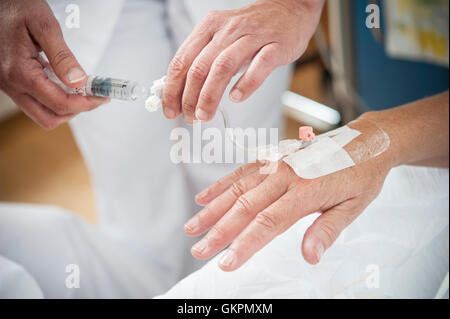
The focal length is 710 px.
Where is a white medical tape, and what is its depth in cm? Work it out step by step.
Location: (339, 150)
Edge pixels: (291, 167), (386, 133)
Size in pixels = √((386 − 291)² + (167 − 133)²) = 101 px
Physical size ≈ 8.2 cm
Depth = focal length × physical size / size in pixels = 710 × 8.2 / 101 = 57.6 cm
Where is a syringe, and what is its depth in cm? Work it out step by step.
Location: (105, 88)
Edge pixels: (48, 77), (151, 93)
Size in pixels = √((151 − 48)² + (93 − 77)²) = 104 px
Physical size ≈ 8.3 cm
Depth = focal length × physical size / size in pixels = 710 × 8.3 / 104 = 56.7 cm
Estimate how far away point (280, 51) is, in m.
0.555
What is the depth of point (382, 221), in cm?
60.7
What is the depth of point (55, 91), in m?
0.568
